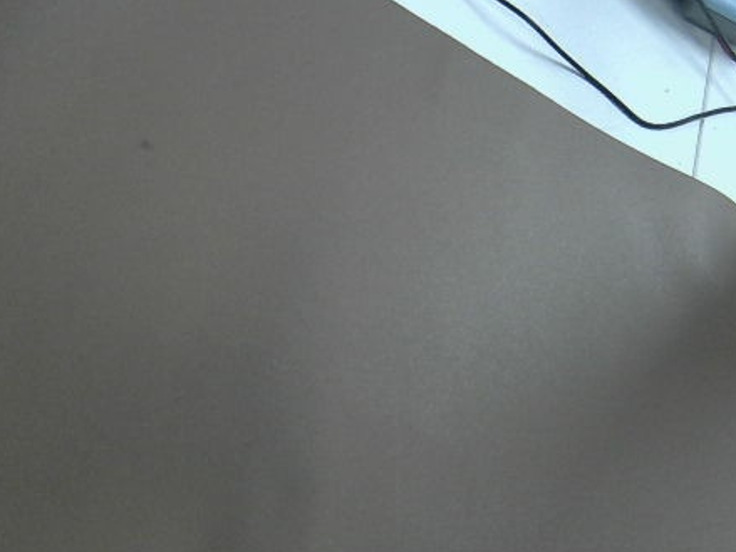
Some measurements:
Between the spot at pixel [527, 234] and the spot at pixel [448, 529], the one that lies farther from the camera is the spot at pixel [527, 234].
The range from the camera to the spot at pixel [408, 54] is 0.308 meters.
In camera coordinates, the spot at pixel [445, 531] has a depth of 0.235 meters.
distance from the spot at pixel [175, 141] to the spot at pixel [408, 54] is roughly 0.106 meters
